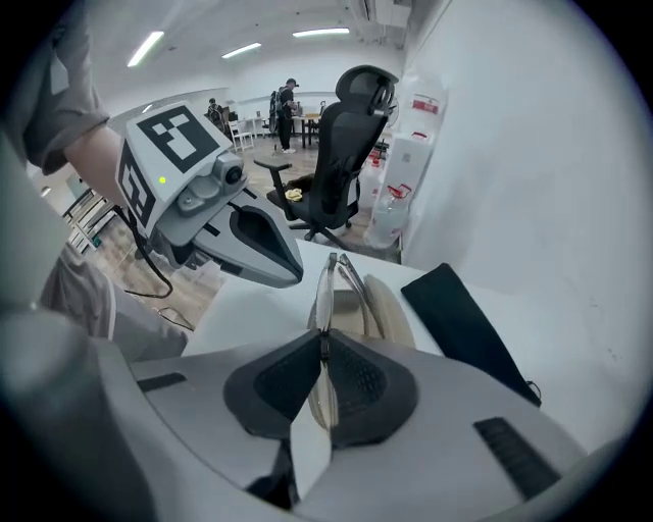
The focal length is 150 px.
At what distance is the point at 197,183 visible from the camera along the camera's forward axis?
0.095m

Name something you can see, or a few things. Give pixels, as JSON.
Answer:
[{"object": "wire-rimmed glasses", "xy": [330, 285]}]

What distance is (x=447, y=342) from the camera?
182 mm

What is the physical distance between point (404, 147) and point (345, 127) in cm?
72.3

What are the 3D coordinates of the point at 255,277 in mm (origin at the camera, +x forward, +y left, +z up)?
(132, 66, -18)

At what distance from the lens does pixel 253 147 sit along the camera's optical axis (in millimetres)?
3368

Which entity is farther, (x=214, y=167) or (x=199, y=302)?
(x=199, y=302)

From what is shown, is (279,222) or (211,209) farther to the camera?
(279,222)

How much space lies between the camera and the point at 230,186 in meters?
0.121

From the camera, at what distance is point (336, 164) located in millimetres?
695

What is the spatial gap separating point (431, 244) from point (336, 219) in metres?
0.568

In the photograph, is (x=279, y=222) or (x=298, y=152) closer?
(x=279, y=222)

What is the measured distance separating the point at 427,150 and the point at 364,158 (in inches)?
21.33

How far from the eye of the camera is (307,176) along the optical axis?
43.02 inches

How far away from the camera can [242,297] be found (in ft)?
0.747

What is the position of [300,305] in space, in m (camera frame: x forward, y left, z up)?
(0.226, 0.042, -0.072)

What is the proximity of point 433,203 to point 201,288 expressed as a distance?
6.195ft

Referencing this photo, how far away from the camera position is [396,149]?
97.2 cm
